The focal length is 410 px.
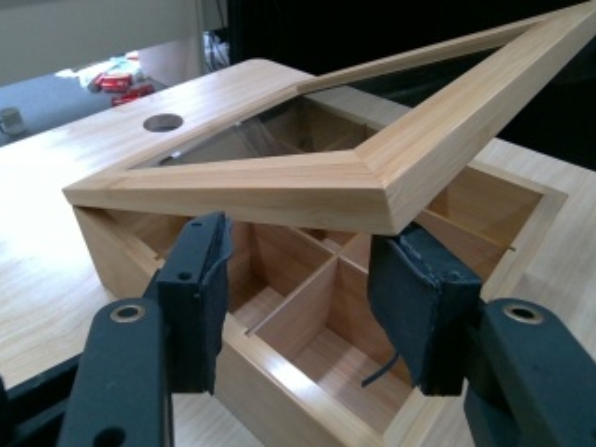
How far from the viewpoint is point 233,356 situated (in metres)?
0.18

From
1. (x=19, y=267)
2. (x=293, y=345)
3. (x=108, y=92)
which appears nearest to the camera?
(x=293, y=345)

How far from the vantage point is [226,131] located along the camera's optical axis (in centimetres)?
31.7

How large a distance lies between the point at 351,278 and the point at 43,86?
101.24 inches

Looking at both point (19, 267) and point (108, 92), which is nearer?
point (19, 267)

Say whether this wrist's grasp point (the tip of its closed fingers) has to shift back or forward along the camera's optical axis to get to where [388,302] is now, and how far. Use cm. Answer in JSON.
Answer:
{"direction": "back", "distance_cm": 2.6}

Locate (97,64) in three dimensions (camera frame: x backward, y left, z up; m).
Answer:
(-2.346, 1.213, 0.966)

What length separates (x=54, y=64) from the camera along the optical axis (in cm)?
145.7

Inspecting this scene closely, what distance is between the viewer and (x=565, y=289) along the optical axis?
0.31m

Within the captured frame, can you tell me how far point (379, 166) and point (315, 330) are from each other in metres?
0.18

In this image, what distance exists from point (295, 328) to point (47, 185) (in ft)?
1.01

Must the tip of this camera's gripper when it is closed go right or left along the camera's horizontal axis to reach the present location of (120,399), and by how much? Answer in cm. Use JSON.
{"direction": "left", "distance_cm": 2.3}

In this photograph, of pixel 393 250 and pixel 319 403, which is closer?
pixel 393 250

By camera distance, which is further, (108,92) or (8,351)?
(108,92)

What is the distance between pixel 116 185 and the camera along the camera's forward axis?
195 mm

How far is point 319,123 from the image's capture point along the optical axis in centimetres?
33.7

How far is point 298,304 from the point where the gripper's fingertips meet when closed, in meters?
0.10

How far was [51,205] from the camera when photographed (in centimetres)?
35.6

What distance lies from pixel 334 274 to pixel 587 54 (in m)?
0.17

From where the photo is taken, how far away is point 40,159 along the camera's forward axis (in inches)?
16.29

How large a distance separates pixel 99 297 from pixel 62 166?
19.7 cm

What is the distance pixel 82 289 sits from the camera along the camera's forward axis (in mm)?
286

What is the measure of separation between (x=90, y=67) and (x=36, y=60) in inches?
40.99

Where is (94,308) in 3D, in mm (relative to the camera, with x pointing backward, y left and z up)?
(-274, 144, -60)

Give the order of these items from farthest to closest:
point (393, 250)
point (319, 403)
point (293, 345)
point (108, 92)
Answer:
point (108, 92)
point (293, 345)
point (319, 403)
point (393, 250)

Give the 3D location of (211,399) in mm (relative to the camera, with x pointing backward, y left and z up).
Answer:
(-232, 51, -103)

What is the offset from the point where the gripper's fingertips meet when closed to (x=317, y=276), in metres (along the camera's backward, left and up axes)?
(-0.101, -0.010, -0.020)
